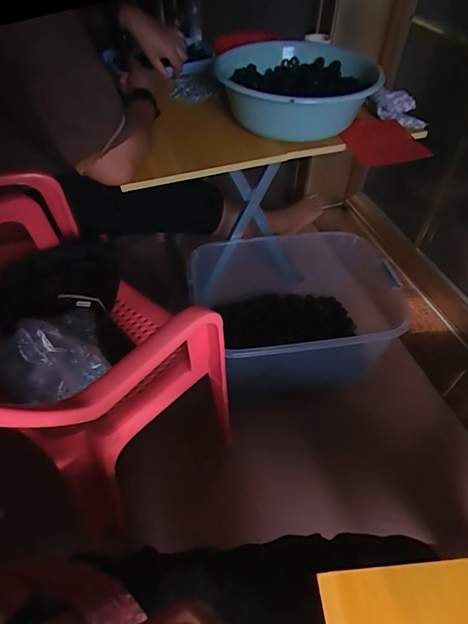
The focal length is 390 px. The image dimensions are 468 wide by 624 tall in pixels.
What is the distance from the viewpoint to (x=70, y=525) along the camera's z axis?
24.90 inches

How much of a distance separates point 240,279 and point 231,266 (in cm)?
5.9

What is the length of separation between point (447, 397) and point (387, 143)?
78.0 centimetres

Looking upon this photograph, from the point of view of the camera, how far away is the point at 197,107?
2.698 feet

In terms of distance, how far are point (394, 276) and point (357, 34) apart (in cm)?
70.6

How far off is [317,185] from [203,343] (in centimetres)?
103.9

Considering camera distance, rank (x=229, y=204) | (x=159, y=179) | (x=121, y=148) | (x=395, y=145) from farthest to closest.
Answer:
(x=229, y=204), (x=395, y=145), (x=159, y=179), (x=121, y=148)

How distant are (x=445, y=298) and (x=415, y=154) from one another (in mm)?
603

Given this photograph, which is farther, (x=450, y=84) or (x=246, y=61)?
(x=450, y=84)

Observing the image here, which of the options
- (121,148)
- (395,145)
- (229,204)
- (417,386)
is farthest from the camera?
(229,204)

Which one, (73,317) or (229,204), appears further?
(229,204)

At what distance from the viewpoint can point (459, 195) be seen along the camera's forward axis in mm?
1363

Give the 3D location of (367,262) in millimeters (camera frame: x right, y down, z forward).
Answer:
(352, -131, 1037)

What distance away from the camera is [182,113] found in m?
0.779

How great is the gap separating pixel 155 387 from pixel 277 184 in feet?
2.992

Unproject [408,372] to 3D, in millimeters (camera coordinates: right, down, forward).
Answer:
(442, 154, 989)

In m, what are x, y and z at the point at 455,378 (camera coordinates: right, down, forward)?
(0.644, 0.194, 1.136)

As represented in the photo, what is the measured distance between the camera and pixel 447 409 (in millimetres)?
984

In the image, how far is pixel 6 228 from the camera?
0.861 m

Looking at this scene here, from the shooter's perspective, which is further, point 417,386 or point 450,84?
point 450,84

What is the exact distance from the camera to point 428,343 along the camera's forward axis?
1.118 m

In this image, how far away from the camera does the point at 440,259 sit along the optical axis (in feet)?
4.796

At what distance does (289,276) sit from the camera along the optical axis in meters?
1.114
